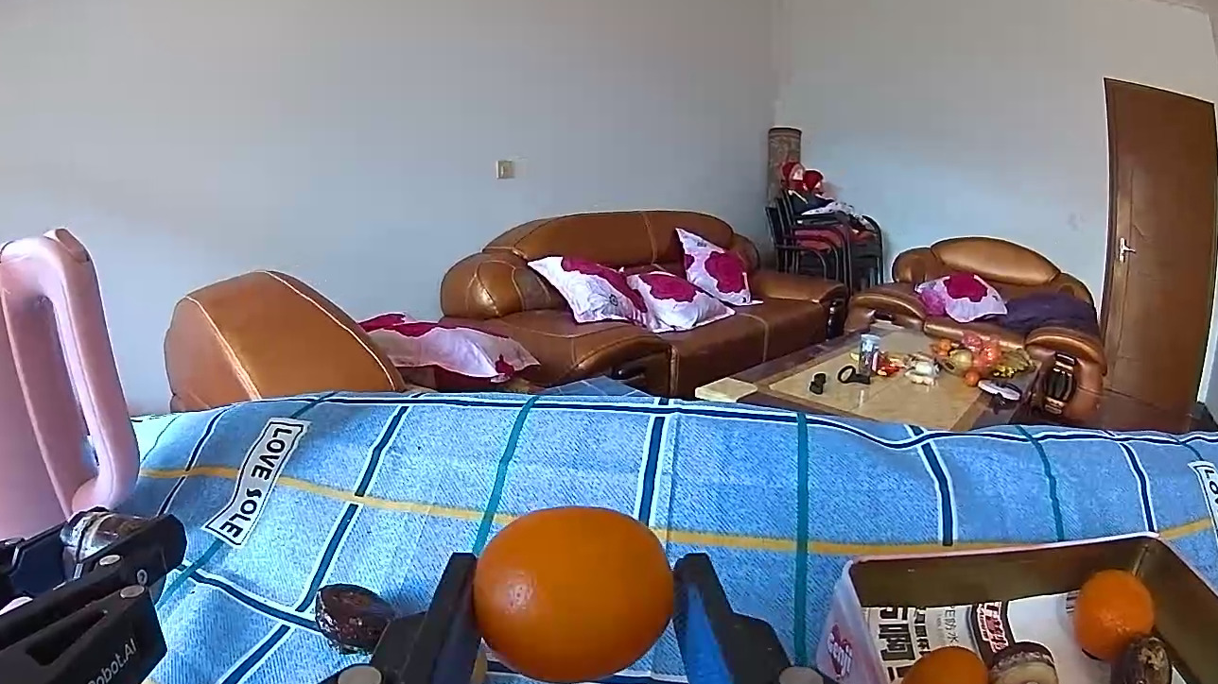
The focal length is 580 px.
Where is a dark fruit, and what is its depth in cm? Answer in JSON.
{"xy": [355, 618], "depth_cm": 22.0}
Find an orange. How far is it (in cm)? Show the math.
Pixel: (569, 588)
Endpoints: (474, 595), (672, 595)
Size in pixels = 672 − 474 = 198 px
True size ≈ 3.6 cm
Distance from the camera = focal length × true size ÷ size in pixels = 580 × 3.6 ÷ 198 = 10.5 cm
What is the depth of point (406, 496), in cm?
30.5
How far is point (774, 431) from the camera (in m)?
0.299
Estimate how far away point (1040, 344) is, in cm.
222.8
